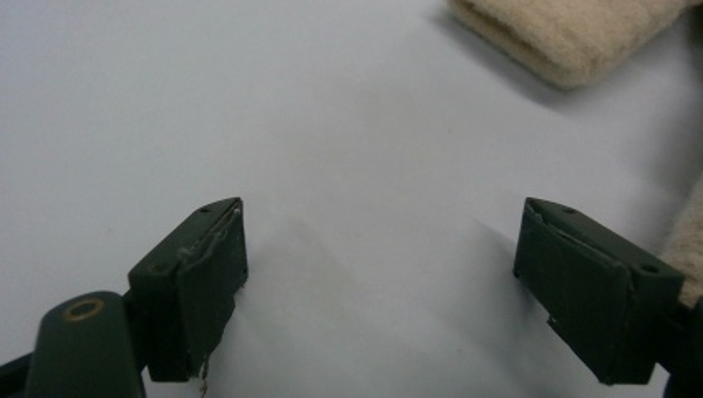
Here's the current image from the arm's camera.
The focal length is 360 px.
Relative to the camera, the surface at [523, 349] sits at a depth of 95mm.
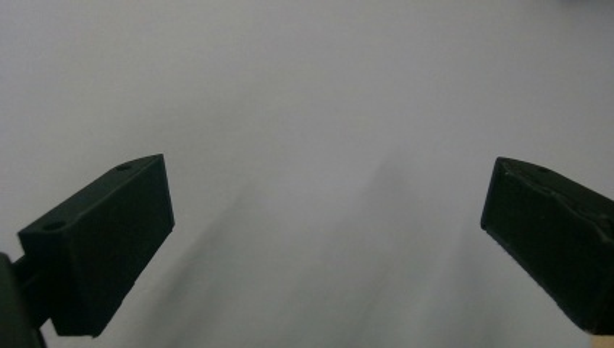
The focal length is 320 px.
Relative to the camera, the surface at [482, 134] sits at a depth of 152mm.
